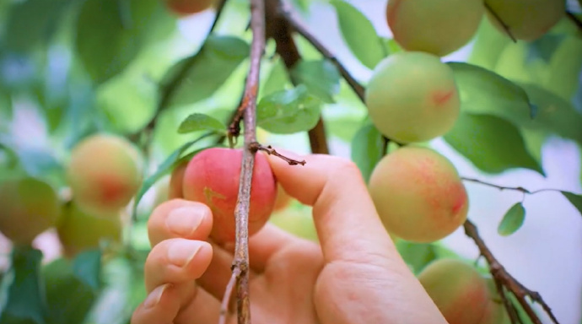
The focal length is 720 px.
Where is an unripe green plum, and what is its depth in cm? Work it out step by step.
Position in the image: (412, 97)
Edge pixels: (369, 83), (459, 111)
Apparent span = sqrt((459 - 369)^2 + (111 - 83)^2) = 94 px
Real span: about 4.0 cm
Depth = focal length * real span / apparent span = 720 * 4.0 / 94 = 30.6 cm
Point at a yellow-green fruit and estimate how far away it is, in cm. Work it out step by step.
Position in the image: (418, 194)
Edge pixels: (381, 159), (455, 229)
Apparent span = sqrt((455 - 381)^2 + (229 - 159)^2) = 102 px
Real span: about 4.3 cm
Depth = focal length * real span / apparent span = 720 * 4.3 / 102 = 30.4 cm
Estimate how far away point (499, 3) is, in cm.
31.5
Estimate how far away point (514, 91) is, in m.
0.318
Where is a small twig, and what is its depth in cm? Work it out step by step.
Position in the image: (509, 187)
Edge pixels: (460, 178), (560, 191)
Apparent span = sqrt((560 - 460)^2 + (191 - 178)^2) = 101 px
Real span: about 4.4 cm
Depth = focal length * real span / apparent span = 720 * 4.4 / 101 = 31.4 cm
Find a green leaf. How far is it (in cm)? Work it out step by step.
Position in the image: (490, 143)
Edge pixels: (453, 126), (542, 170)
Apparent span = sqrt((542 - 453)^2 + (170 - 126)^2) = 99 px
Real span: about 4.6 cm
Depth = focal length * real span / apparent span = 720 * 4.6 / 99 = 33.5 cm
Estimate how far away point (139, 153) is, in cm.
38.3
